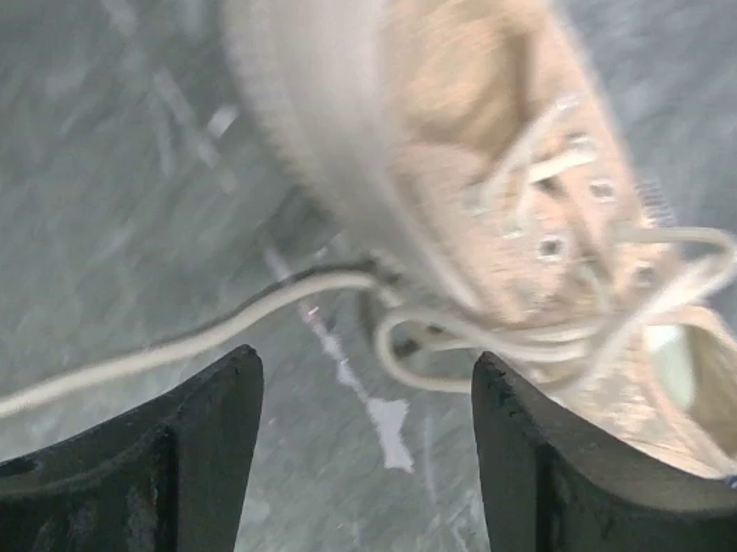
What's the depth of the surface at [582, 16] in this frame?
around 10 inches

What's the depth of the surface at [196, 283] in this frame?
around 8 inches

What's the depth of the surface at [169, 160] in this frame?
around 7 inches

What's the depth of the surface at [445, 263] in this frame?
around 7 inches

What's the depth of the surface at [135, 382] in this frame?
around 7 inches

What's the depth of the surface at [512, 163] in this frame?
around 7 inches

